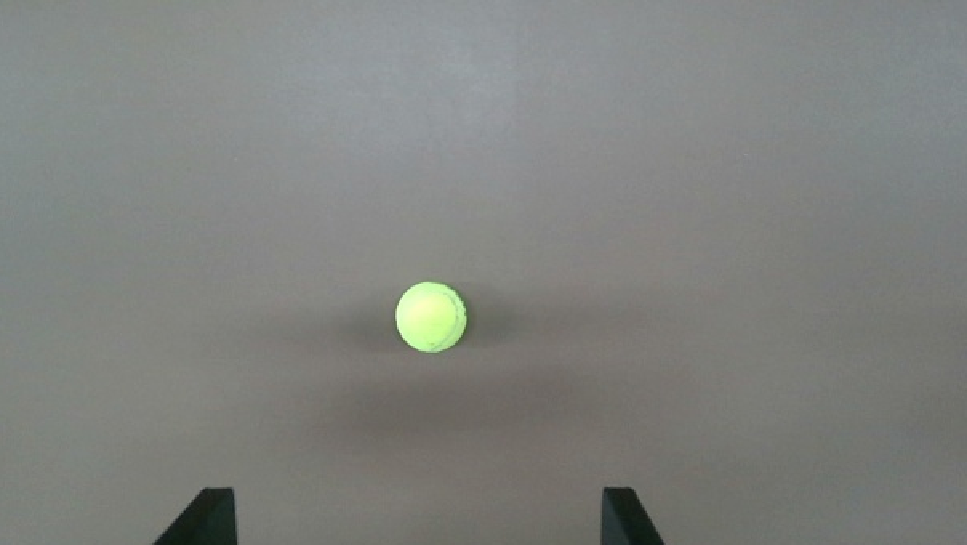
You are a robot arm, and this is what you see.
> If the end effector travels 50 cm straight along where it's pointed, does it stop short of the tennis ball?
No
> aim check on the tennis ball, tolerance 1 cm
No
